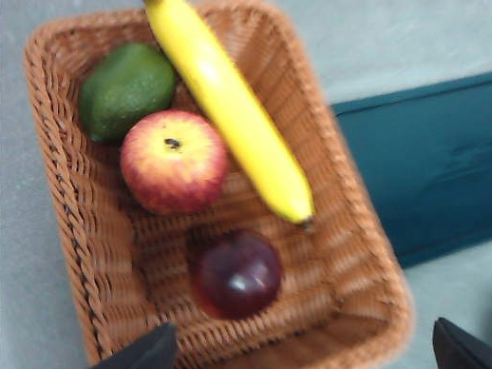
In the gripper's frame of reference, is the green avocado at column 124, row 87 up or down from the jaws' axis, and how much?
58 millimetres up
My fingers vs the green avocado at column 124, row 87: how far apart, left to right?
124 millimetres to the left
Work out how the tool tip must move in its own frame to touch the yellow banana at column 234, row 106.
53 millimetres to the left, then 45 millimetres up, then 219 millimetres forward
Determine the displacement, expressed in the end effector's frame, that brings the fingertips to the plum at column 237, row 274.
42 millimetres to the left, then 46 millimetres down, then 130 millimetres forward
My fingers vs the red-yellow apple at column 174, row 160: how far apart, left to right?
84 millimetres to the left
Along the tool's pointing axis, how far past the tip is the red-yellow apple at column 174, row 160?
approx. 163 millimetres
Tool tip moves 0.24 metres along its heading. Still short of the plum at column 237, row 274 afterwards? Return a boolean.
false
